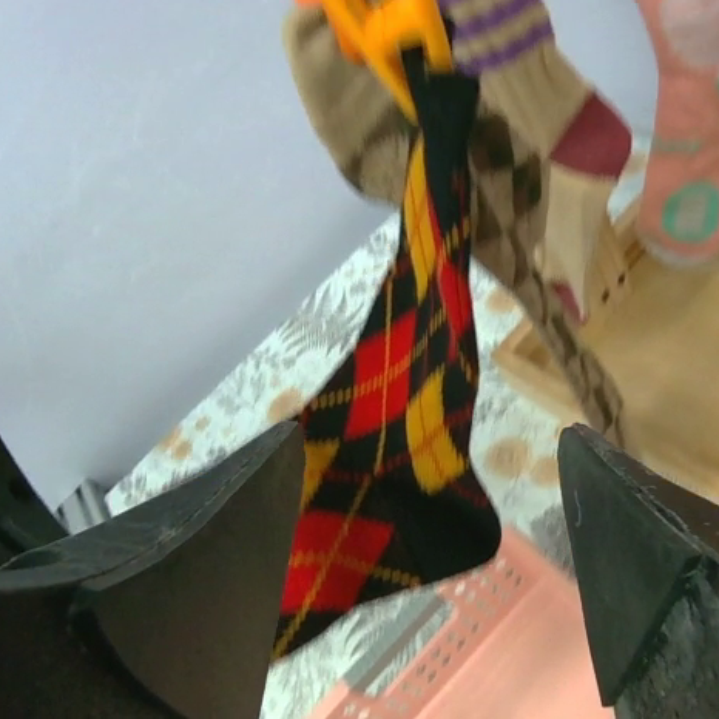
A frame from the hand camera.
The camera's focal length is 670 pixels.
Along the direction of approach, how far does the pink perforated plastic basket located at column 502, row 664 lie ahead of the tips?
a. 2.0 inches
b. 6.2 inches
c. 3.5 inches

a

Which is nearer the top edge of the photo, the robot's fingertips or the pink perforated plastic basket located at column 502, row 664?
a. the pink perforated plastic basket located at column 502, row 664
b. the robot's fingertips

b

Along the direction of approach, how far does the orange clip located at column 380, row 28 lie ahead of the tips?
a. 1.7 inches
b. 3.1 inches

b

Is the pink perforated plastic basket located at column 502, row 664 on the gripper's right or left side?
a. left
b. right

b

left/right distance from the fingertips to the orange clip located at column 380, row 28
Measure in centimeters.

Left by 1.2 centimeters

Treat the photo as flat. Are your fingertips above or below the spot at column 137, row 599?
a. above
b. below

a

